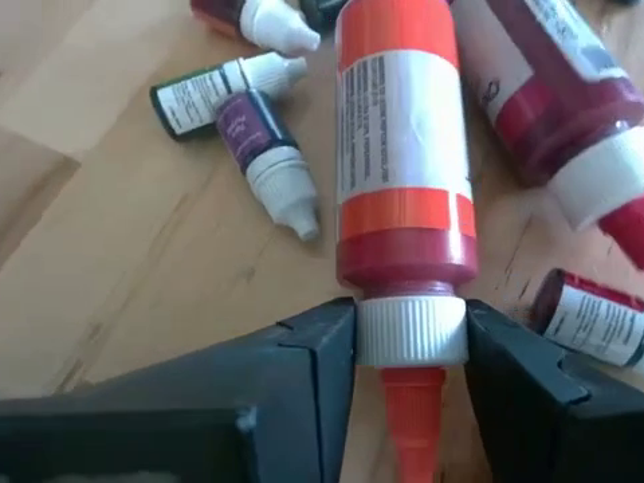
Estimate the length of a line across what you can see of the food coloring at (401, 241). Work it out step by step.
Real size ≈ 3.2 cm
Edges: (338, 241), (476, 241)
Size in the image = 476 − 338 = 138 px
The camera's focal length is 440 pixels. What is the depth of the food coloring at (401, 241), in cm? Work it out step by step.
Depth = focal length × real size ÷ size in the image = 440 × 3.2 ÷ 138 = 10.2 cm
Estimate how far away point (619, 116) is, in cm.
10.6
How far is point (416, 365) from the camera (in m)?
0.092
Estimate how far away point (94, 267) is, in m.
0.131
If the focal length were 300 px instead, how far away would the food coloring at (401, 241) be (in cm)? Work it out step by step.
Depth = focal length × real size ÷ size in the image = 300 × 3.2 ÷ 138 = 7.0 cm
